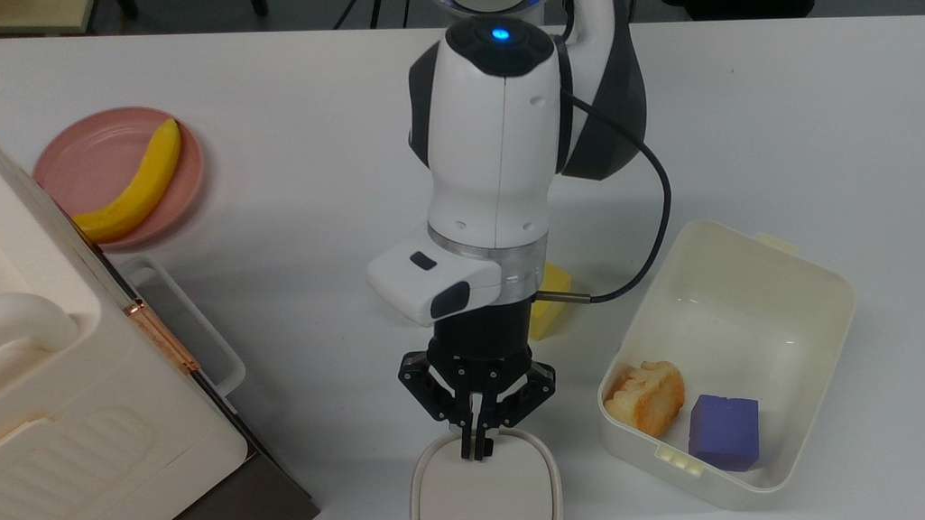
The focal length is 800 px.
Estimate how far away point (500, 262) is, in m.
0.551
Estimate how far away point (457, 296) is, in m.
0.547
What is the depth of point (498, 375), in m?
0.637
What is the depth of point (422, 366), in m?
0.653
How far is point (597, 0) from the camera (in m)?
0.609
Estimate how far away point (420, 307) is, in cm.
52.9
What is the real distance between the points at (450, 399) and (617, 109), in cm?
27.5
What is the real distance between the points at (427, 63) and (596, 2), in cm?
13.9
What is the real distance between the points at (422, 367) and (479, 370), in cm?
4.8
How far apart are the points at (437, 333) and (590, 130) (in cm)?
19.1
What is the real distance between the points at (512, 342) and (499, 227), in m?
0.106
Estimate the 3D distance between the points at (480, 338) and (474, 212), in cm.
10.4
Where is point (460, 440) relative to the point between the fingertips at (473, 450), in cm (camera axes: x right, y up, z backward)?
-0.9, 1.2, 1.7
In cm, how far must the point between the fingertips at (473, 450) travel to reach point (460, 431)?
3.1
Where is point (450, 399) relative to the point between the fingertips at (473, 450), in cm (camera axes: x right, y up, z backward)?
-1.6, 4.8, 2.8
